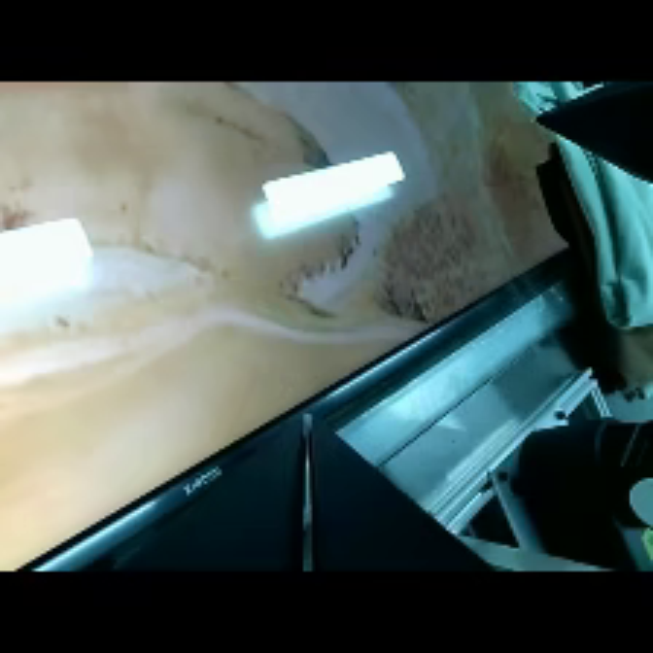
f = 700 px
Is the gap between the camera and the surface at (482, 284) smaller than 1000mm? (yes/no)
Yes.
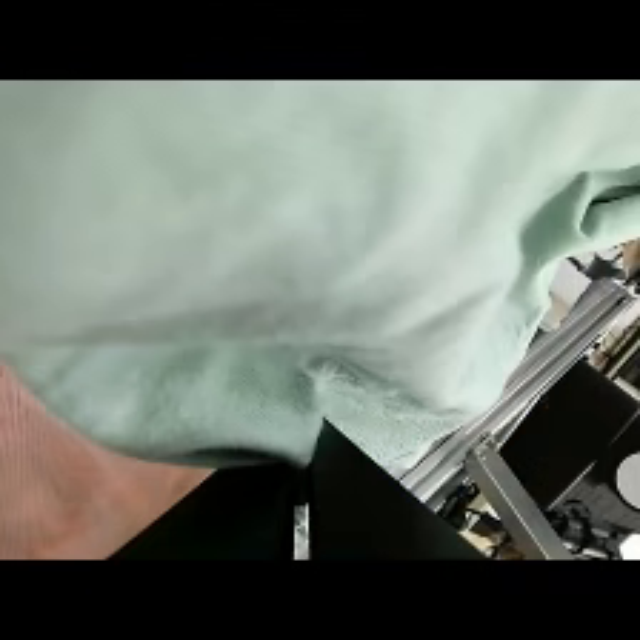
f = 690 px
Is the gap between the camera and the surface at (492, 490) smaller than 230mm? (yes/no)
No.
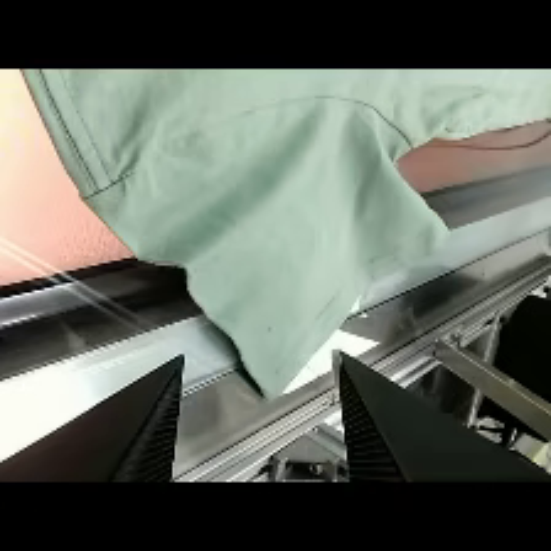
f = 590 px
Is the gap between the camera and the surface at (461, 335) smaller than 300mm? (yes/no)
No.
